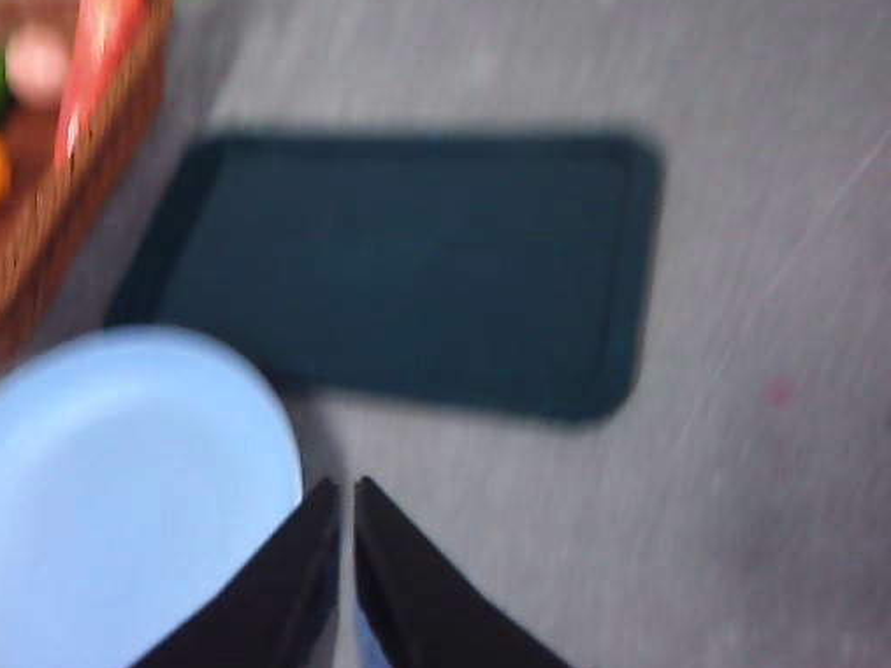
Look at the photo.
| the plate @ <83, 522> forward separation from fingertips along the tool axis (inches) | 8.1 |
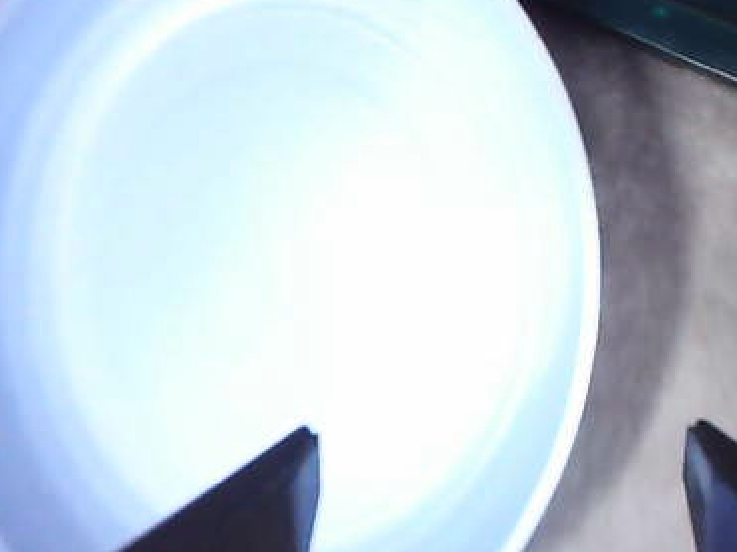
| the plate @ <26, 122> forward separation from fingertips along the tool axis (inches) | 5.7 |
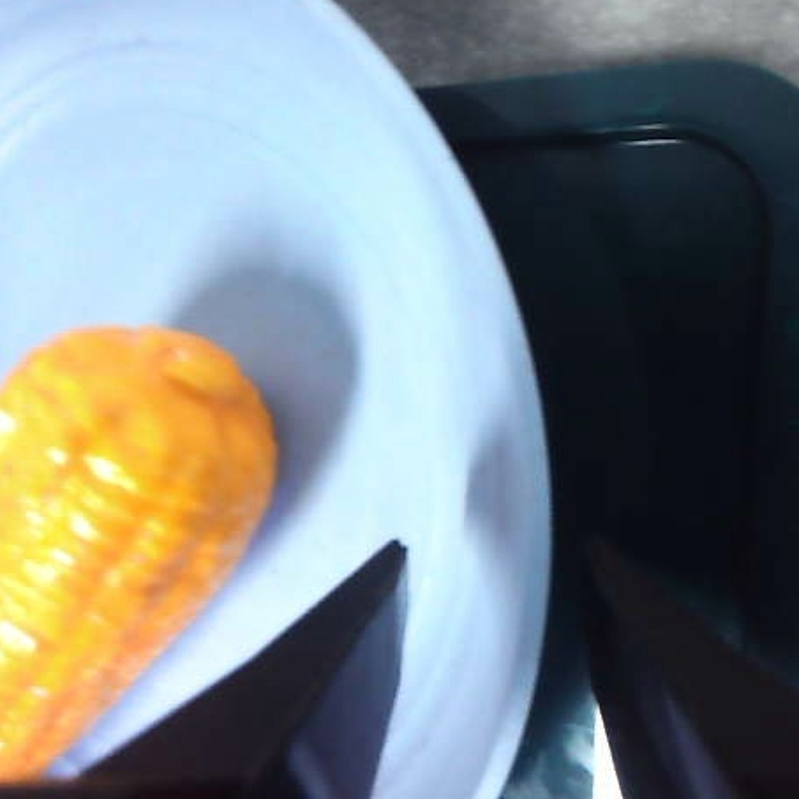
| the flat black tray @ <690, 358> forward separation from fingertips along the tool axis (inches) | 0.7 |
